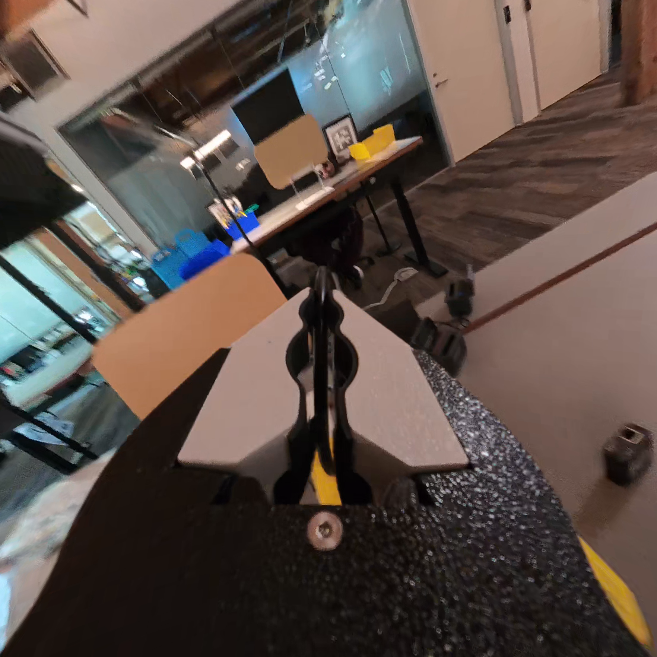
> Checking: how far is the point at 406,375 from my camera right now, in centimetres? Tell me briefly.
In this image, the depth of the point at 406,375 is roughly 8.7 cm.
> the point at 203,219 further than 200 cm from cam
Yes
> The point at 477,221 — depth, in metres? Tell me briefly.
From the lens, the point at 477,221 is about 2.471 m away.
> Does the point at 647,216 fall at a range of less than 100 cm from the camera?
Yes
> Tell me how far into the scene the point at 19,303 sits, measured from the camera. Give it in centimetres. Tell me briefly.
Looking through the camera, the point at 19,303 is about 357.3 cm away.
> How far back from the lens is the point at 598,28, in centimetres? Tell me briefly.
The point at 598,28 has a depth from the camera of 353.2 cm.
